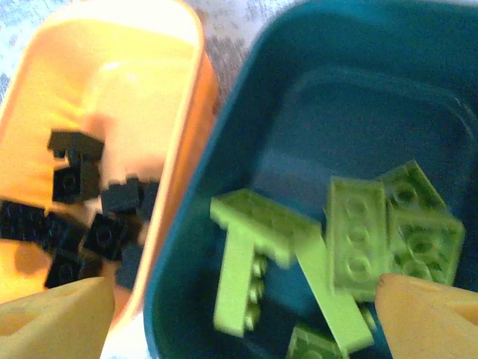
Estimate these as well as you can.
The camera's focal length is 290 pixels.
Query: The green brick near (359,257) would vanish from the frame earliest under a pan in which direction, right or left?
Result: Left
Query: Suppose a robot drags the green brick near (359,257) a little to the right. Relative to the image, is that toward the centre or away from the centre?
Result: Away from the centre
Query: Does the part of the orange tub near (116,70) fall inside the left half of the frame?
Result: Yes
